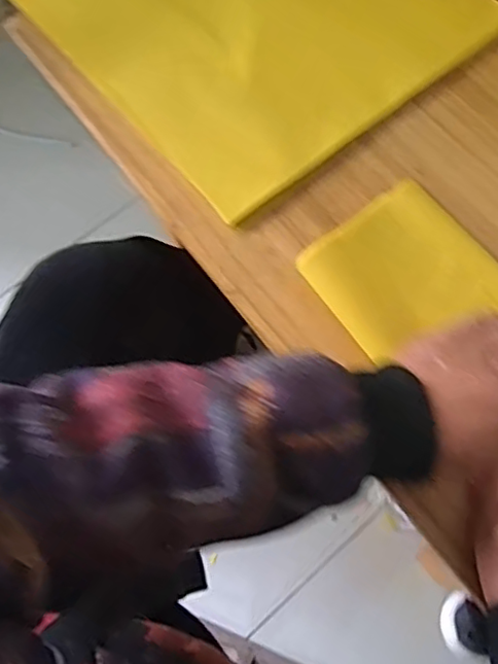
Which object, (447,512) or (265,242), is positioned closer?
(447,512)

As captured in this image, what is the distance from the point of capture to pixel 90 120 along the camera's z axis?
50.2cm

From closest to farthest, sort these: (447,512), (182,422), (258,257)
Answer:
(182,422) < (447,512) < (258,257)

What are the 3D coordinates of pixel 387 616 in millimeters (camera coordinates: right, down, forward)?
(170, 345, 772)

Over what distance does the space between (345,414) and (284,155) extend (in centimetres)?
23.0

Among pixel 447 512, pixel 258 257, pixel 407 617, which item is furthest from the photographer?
pixel 407 617

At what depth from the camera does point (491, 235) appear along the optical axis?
1.440 ft

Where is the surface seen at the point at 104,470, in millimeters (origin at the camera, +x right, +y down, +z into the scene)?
(-61, 58, 276)

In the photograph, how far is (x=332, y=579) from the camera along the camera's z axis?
80.2cm

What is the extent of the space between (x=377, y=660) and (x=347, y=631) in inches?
1.81

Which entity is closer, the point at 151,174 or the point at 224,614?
the point at 151,174

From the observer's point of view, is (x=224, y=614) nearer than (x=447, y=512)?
No

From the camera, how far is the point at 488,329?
37.6 centimetres

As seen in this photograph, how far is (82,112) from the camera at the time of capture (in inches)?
19.74

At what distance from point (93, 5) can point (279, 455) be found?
417 millimetres

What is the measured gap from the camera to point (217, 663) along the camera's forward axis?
14.05 inches

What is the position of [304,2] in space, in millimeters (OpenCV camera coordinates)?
(45, -273, 493)

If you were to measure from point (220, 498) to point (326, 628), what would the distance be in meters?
0.581

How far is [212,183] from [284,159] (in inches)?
2.25

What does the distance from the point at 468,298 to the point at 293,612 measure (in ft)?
1.779

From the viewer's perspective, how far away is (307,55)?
0.479m

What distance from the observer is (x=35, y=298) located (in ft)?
1.569

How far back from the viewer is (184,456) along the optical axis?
292 millimetres
